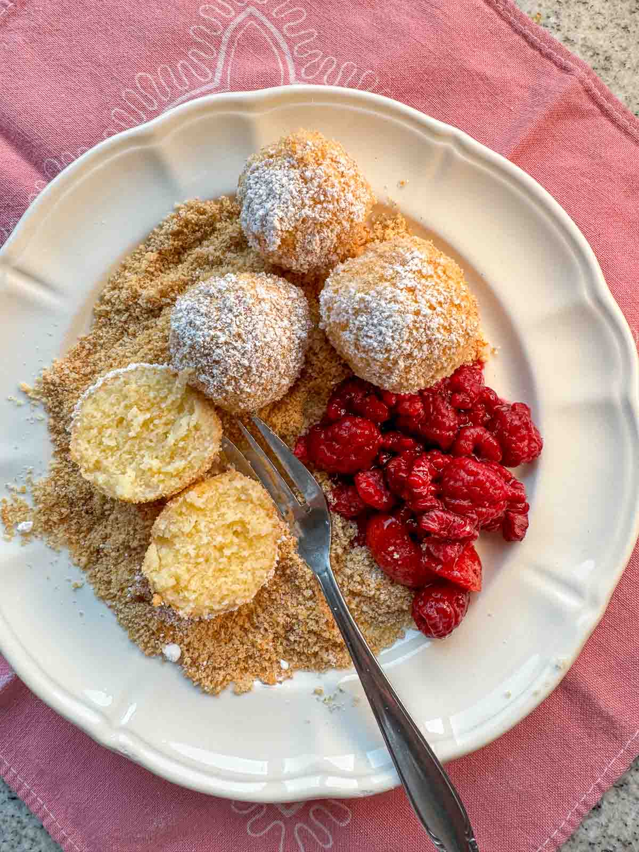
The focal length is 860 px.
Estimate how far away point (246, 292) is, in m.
0.253
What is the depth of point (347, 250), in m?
0.269
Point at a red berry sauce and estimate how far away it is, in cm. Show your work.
Position in the image: (428, 482)
Opposite edges: (400, 395), (461, 620)
Size in the image = √((461 − 400)² + (620 − 395)²) = 233 px
Physical size ≈ 7.4 cm
Distance = focal length × physical size / size in the image = 860 × 7.4 / 233 = 27.3 cm
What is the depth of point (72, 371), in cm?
28.2
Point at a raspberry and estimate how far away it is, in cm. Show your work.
Position in the image: (395, 551)
Opposite edges: (373, 516), (420, 586)
Size in the image = √((420 − 373)² + (586 − 516)²) = 84 px
Physical size ≈ 2.6 cm
Distance = focal length × physical size / size in the image = 860 × 2.6 / 84 = 26.6 cm
